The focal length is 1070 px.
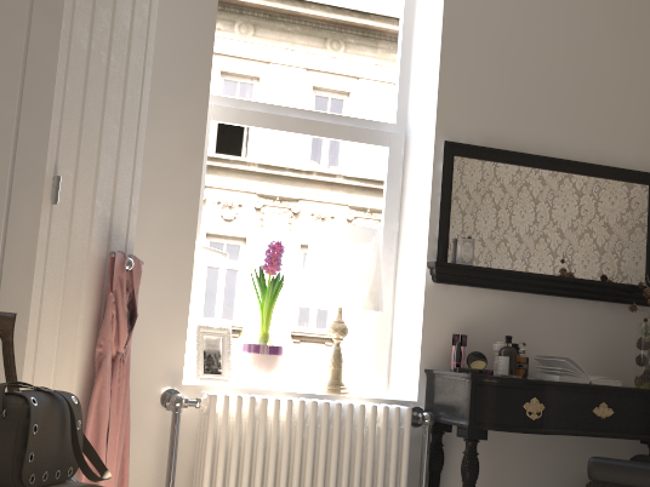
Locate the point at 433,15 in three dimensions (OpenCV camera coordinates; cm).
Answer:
(45, -95, 446)

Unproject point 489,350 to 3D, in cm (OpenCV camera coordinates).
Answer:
(65, 43, 437)

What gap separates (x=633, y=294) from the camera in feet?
15.1

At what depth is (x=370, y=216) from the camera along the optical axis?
4483 millimetres

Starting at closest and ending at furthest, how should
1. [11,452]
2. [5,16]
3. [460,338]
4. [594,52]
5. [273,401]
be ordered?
1. [11,452]
2. [5,16]
3. [273,401]
4. [460,338]
5. [594,52]

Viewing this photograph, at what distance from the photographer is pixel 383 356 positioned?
445cm

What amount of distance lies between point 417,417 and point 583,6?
1911 mm

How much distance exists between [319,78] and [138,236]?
112 cm

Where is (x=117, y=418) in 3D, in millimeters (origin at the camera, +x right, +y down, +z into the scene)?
(-661, 556, 3375)

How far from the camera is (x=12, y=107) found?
10.0ft

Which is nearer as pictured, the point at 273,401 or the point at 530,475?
the point at 273,401

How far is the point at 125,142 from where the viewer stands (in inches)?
137

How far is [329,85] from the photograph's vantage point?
14.7ft

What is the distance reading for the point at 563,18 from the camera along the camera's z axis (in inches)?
181

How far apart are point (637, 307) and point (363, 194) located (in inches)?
49.7

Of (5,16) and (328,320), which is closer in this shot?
(5,16)

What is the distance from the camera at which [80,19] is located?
3.22 meters

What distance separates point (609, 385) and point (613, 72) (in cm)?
140

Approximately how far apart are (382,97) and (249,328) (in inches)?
45.4

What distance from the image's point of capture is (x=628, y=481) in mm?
3591

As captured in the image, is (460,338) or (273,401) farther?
(460,338)

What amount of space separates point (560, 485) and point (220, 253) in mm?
1677

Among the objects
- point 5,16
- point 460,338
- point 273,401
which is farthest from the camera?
point 460,338
